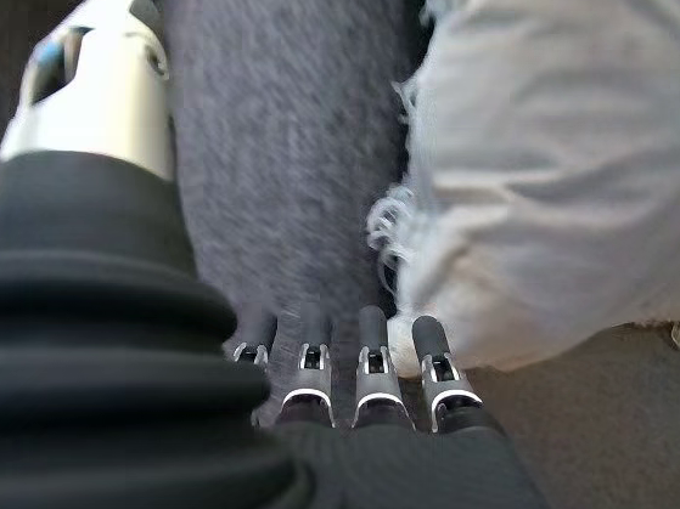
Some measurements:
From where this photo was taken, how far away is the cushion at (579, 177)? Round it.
It's about 17 cm away.
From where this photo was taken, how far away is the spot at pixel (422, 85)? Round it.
It's about 20 cm away.
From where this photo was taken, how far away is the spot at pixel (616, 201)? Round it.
It's about 17 cm away.
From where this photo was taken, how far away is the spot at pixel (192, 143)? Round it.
It's about 26 cm away.
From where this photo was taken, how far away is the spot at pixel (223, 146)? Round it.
It's about 24 cm away.
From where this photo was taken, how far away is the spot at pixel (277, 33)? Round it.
It's about 21 cm away.
